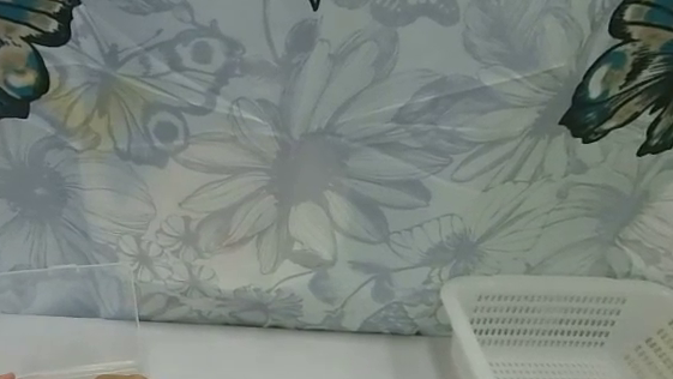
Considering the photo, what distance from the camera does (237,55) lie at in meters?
0.434

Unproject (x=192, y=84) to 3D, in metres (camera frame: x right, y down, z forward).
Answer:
(-0.113, -0.091, 0.445)

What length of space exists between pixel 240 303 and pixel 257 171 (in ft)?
0.625

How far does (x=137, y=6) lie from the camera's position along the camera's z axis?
414mm

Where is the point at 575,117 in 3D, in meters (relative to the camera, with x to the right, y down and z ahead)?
(0.195, -0.063, 0.529)

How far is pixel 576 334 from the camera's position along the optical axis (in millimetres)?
671

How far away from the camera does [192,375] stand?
22.17 inches

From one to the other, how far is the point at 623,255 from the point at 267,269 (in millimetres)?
419

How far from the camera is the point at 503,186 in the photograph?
545 mm

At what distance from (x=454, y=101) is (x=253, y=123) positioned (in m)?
0.157

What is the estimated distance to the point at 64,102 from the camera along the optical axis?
0.470 m

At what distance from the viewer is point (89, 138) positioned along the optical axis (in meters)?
0.484

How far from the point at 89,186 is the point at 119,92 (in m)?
0.116

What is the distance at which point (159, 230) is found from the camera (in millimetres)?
524

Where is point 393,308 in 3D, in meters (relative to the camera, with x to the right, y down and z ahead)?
(0.061, 0.143, 0.613)

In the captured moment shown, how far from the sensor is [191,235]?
0.528 m
